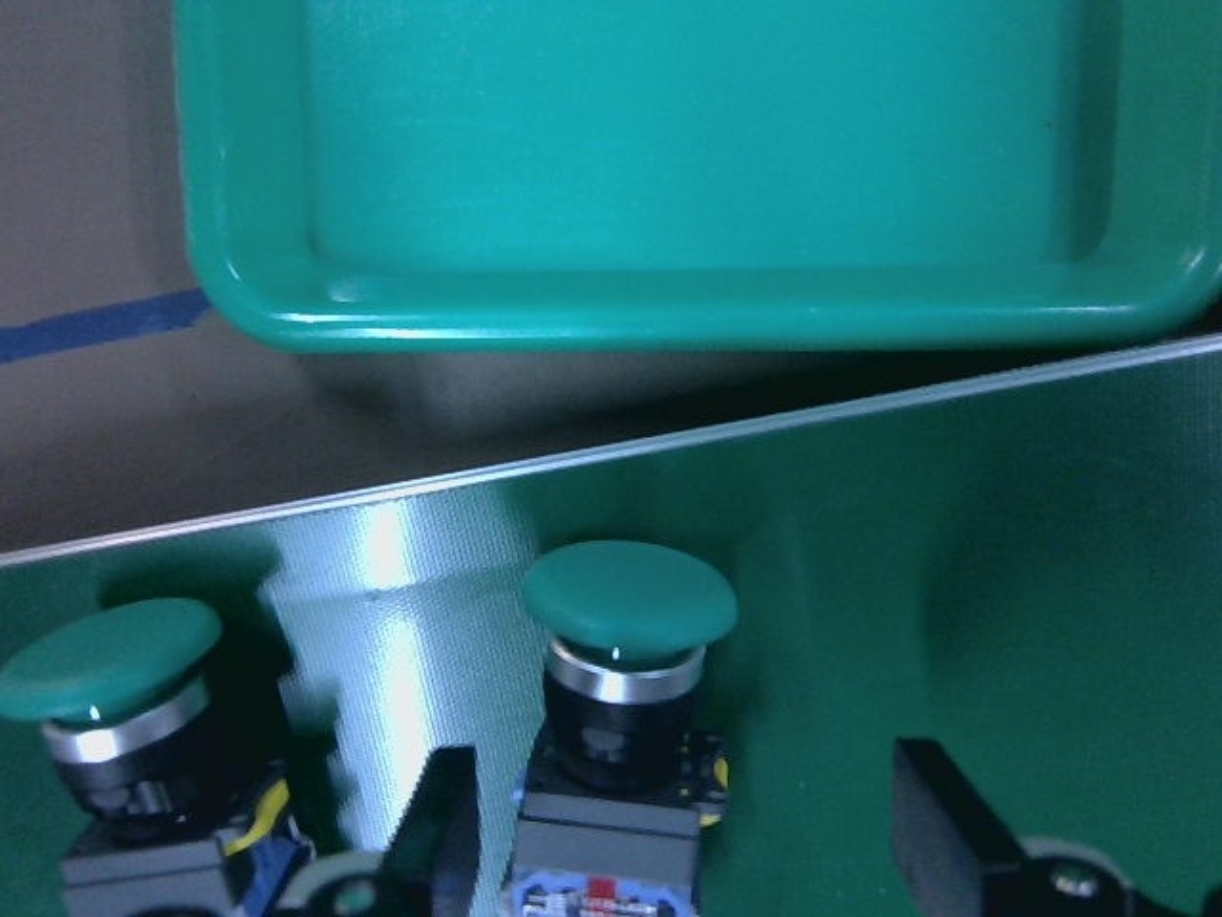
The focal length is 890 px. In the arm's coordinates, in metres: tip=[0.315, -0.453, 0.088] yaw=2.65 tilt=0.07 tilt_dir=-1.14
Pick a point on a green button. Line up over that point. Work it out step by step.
Green button: at (96, 669)
Spot straight below the gripper: (680, 778)
Gap right in the picture ≈ -0.104 m
Gap up in the picture ≈ 0.023 m
Picture right, in the arm's axes = (cos(yaw), sin(yaw)) = (cos(2.65), sin(2.65)) = (-0.882, 0.472)
Picture up, in the arm's axes = (-sin(yaw), cos(yaw)) = (-0.472, -0.882)
Move = gap right · picture right + gap up · picture up = -0.104 · (-0.882, 0.472) + 0.023 · (-0.472, -0.882) = (0.081, -0.069) m
Goal = tip + move = (0.315, -0.453) + (0.081, -0.069) = (0.396, -0.522) m
Length of the move = √(0.081² + (-0.069)²) = 0.106 m
Already lined up (within 0.02 m)? 0.106 ≥ 0.02, so no
